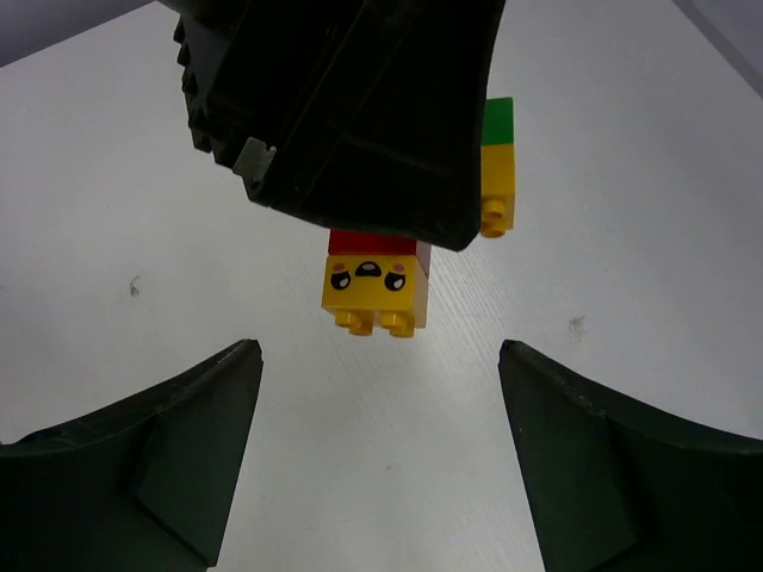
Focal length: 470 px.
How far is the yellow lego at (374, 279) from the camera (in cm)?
16.3
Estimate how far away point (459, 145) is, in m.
0.134
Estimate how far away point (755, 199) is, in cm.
38.0
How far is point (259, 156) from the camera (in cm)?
10.0
